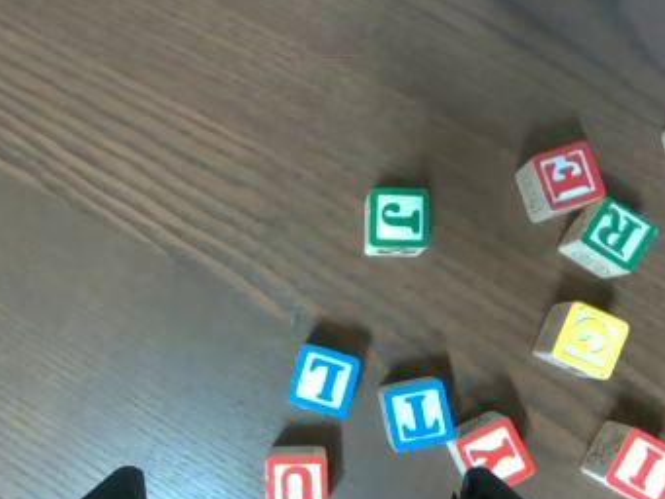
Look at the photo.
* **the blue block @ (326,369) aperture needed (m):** 0.030
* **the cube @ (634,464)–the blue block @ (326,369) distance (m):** 0.155
